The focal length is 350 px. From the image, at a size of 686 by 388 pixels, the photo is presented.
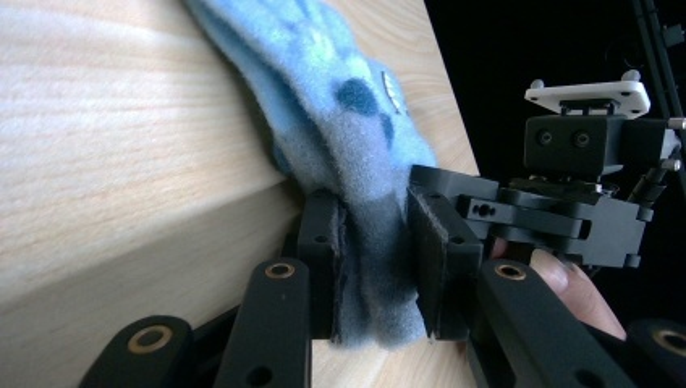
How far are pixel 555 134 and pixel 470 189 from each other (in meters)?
0.092

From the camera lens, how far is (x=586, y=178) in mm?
178

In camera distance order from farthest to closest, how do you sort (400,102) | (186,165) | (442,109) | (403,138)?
(442,109), (400,102), (403,138), (186,165)

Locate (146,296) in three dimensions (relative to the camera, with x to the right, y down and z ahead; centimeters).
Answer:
(-3.9, 2.0, 6.9)

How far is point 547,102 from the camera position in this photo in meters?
0.197

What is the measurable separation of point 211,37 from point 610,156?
18.3 centimetres

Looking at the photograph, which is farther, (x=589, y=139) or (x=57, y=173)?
(x=589, y=139)

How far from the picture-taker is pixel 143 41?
0.082 metres

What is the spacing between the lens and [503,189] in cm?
14.1

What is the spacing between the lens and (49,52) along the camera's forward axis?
0.213ft

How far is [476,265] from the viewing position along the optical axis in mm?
70

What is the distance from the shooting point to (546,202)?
0.144m

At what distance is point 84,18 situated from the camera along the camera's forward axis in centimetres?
7.2

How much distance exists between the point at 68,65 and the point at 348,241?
70mm

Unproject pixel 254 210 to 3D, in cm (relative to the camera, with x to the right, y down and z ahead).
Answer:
(-2.5, 0.5, 9.8)

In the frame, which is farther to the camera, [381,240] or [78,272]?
[381,240]

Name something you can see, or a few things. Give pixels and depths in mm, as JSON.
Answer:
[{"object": "glove", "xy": [338, 122], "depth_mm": 84}]

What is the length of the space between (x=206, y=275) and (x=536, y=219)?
0.120 meters
